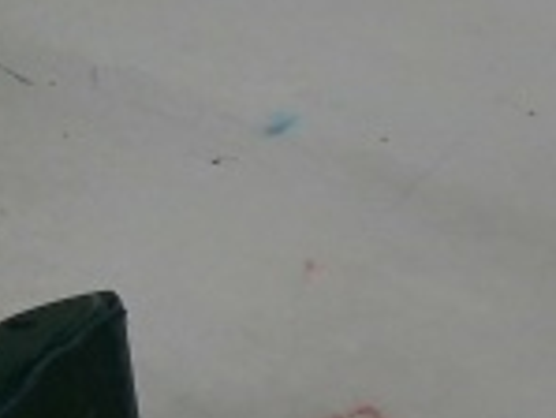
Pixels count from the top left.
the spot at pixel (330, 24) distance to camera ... 284 mm
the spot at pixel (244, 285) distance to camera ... 186 mm
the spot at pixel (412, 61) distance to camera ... 260 mm
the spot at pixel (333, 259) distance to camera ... 190 mm
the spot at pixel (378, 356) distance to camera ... 165 mm
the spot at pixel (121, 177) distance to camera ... 221 mm
